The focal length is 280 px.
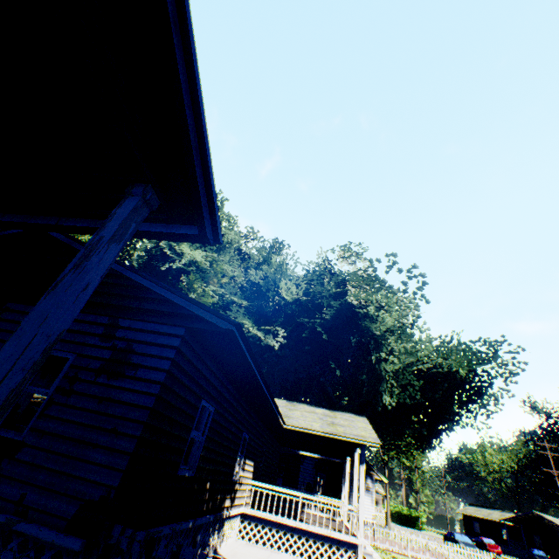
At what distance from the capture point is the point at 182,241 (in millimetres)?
3369

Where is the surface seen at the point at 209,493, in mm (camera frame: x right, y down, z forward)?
(-2038, 6215, 8102)

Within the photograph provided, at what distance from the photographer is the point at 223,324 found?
5.26 m

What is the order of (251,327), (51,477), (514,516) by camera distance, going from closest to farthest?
(51,477)
(251,327)
(514,516)

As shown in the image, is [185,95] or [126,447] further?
[126,447]

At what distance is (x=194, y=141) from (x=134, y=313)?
4778 mm

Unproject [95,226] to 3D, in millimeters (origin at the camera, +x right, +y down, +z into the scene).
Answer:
(-2292, -659, 3484)

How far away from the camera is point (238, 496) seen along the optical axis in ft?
37.0

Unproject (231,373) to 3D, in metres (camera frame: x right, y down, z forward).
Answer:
(-1.37, 2.71, 8.05)

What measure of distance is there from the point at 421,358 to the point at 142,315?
21.9m

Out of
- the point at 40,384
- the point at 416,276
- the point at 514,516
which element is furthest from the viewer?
the point at 514,516

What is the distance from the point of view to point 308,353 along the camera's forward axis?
21688mm

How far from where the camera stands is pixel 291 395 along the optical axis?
2506cm

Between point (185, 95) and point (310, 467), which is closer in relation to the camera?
point (185, 95)

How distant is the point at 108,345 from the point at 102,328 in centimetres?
50

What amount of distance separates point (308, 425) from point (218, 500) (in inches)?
219

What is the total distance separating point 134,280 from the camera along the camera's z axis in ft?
20.4

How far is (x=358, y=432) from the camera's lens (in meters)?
13.5

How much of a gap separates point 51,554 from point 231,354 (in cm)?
405

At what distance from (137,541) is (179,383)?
7.98ft

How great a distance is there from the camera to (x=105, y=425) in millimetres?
4891

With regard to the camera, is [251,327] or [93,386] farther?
[251,327]

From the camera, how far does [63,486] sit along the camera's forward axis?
14.5 ft
